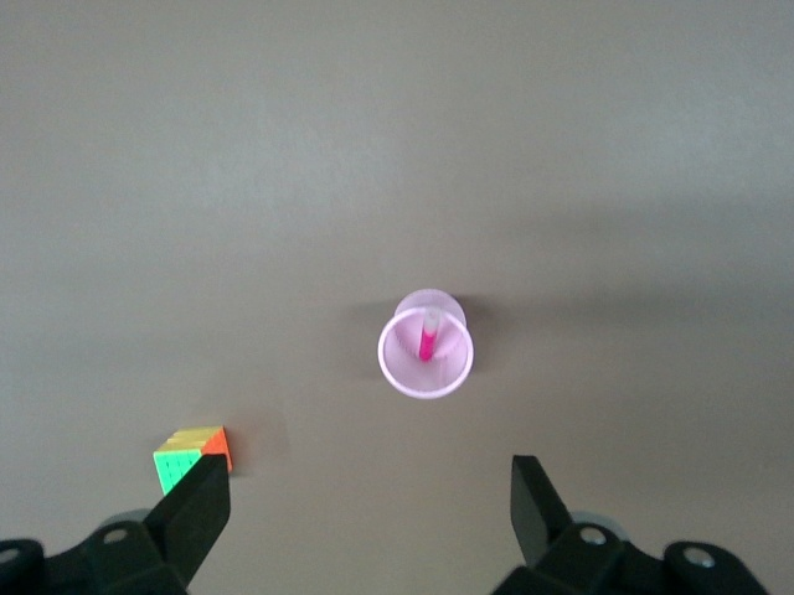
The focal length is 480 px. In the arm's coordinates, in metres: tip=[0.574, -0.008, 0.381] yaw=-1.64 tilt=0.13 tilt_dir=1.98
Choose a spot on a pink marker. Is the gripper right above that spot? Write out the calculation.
Pink marker: at (427, 337)
Where the gripper would land: (426, 323)
Gap right in the image ≈ -0.002 m
Gap up in the image ≈ -0.019 m
Image right, in the arm's axes = (cos(yaw), sin(yaw)) = (cos(-1.64), sin(-1.64)) = (-0.069, -0.998)
Image up, in the arm's axes = (-sin(yaw), cos(yaw)) = (0.998, -0.069)
Move = gap right × image right + gap up × image up = -0.002 × (-0.069, -0.998) + (-0.019) × (0.998, -0.069) = (-0.019, 0.003) m
New position = tip + move = (0.574, -0.008) + (-0.019, 0.003) = (0.555, -0.005) m
Distance to move = √((-0.019)² + 0.003²) = 0.019 m
Lined up (within 0.02 m)? 0.019 < 0.02, so yes
